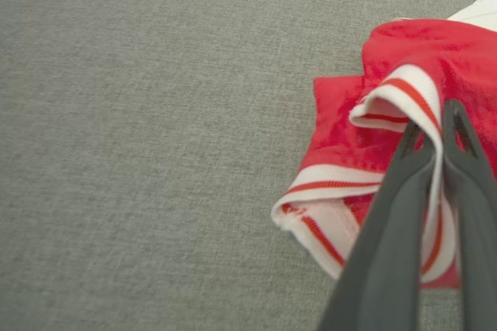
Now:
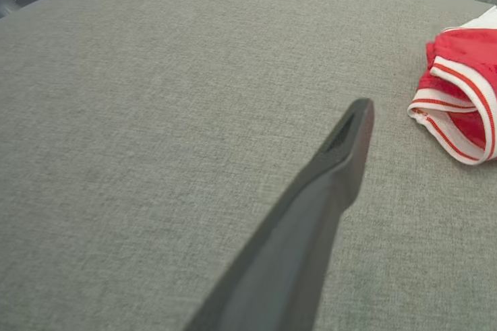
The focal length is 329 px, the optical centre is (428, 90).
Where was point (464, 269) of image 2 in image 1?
out of view
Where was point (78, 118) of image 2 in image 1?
out of view
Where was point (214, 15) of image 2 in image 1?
out of view
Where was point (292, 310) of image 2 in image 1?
on the gripper
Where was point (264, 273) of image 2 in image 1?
on the gripper
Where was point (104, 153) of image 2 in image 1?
out of view
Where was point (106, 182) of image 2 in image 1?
out of view
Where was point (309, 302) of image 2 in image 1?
on the gripper
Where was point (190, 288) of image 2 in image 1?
out of view
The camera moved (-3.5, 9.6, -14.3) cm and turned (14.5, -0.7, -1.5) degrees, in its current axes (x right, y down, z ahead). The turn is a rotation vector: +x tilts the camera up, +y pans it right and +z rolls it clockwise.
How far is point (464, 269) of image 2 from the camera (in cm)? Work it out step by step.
Same point in image 1: out of view, so can't triangulate
Depth by eye ≈ 16.4 cm
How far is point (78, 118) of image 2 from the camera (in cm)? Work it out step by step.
Same point in image 1: out of view, so can't triangulate
Depth by eye ≈ 18.3 cm
